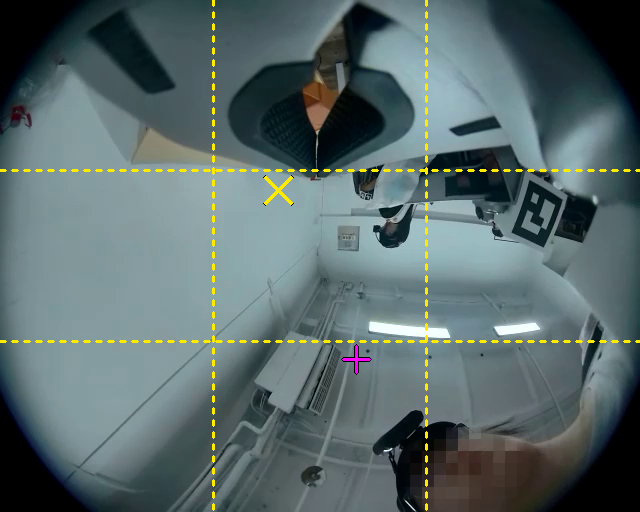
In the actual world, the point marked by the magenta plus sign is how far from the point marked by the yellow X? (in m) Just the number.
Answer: 2.82
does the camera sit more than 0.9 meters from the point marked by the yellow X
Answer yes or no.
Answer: yes
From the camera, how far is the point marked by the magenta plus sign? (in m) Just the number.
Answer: 2.12
